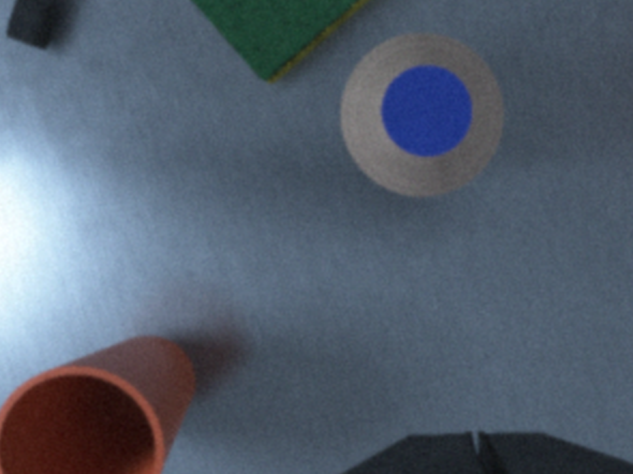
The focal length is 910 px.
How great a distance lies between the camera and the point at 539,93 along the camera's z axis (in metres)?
0.434

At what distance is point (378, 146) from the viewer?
12.82 inches

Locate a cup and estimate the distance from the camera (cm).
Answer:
(93, 434), 43.4 cm

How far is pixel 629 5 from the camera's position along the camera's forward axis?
1.397 ft

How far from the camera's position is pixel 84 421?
43.5cm

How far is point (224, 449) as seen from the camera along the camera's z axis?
0.465 metres

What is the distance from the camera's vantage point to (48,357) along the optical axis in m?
0.467

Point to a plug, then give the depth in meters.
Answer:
[35,13], 0.433 meters

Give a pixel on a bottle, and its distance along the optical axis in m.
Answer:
[421, 114], 0.297 m

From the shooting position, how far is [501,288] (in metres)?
0.445
